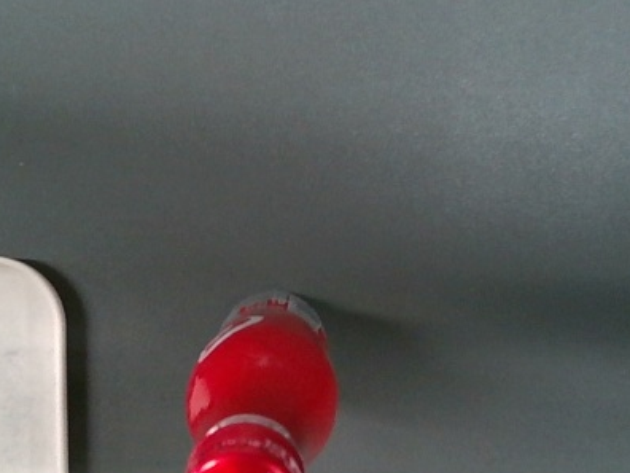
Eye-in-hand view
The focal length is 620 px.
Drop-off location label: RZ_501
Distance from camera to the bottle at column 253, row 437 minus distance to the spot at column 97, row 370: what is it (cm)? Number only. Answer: -15.7
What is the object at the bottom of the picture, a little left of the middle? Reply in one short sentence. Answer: It is a red bottle.
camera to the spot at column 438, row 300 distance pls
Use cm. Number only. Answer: 30.8
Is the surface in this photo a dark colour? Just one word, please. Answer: Yes
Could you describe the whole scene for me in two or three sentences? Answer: A red bottle with some white and silvery markings stands on a plain dark grey surface, seen from above. At the lower left edge, part of a pale, flat object with a rounded corner is visible. Most of the surface is empty, with soft shadows falling across it.
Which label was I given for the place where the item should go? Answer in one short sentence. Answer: The label for the drop-off location is RZ_501.
